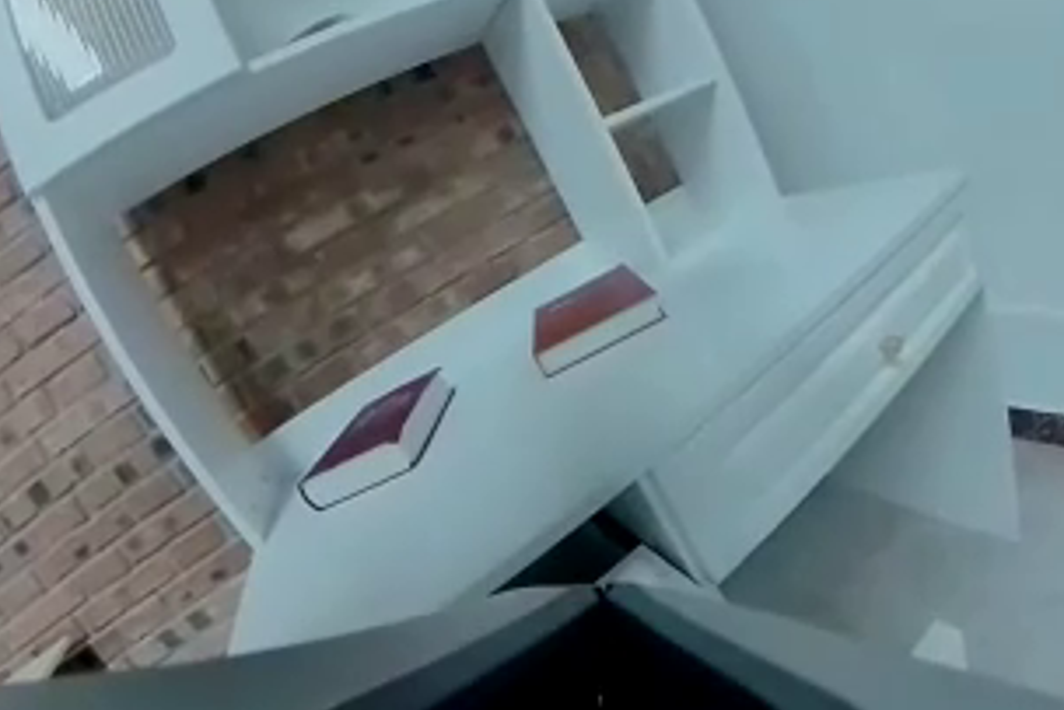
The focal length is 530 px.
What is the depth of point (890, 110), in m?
0.919
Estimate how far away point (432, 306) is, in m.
0.951
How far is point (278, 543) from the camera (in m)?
0.541
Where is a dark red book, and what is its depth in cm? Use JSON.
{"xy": [603, 313], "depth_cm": 66.6}
